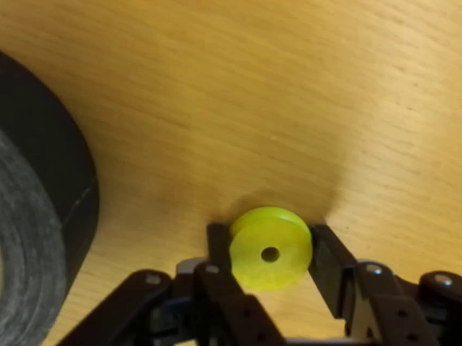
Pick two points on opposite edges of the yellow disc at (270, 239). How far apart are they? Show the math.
Actual span ≈ 3.5 cm
Endpoints: (270, 207), (270, 289)
Span in pixels = 289 - 207 = 82 px
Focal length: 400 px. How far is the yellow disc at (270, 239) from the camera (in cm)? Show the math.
Distance = focal length * actual span / span in pixels = 400 * 3.5 / 82 = 17.1 cm
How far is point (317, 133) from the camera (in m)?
0.152
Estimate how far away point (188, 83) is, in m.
0.144
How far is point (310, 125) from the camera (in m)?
0.150
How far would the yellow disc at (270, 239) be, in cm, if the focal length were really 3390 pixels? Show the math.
Distance = focal length * actual span / span in pixels = 3390 * 3.5 / 82 = 144.7 cm
